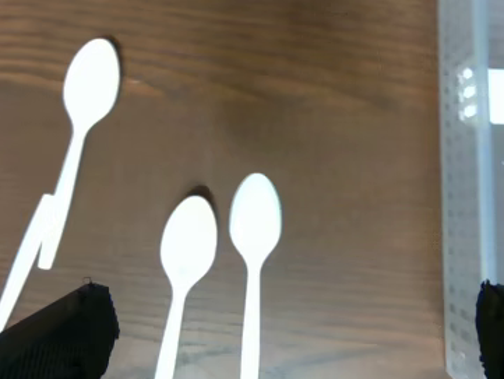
Q: How far past the fingertips, in the pointing direction, is the white utensil near (94, 72)? [inches] Round it. Answer in JSON.
A: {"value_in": 10}
Q: Does the white utensil near (94, 72) appear on the right-hand side relative to the gripper? Answer in JSON.
A: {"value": false}
Q: Teleop check — nudging the hand 4.6 inches forward, would it still be short of the spoon near (254, 217)? Answer in JSON.
A: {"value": true}
Q: what's the side-to-side gap from the fingers to the spoon near (254, 217)
[inches] Round it. Answer in JSON. Count right as positive.
A: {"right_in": -1}
